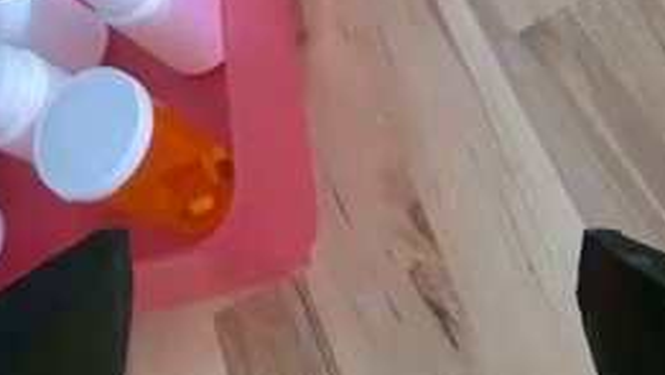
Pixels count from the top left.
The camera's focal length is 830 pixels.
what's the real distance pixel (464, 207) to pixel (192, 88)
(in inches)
5.1 in.
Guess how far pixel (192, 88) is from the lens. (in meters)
0.341 m.
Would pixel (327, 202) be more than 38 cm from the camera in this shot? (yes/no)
No.
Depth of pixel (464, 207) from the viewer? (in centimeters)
27.6 cm.
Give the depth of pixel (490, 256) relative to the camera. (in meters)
0.268 m.
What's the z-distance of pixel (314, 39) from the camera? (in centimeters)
32.3 cm.
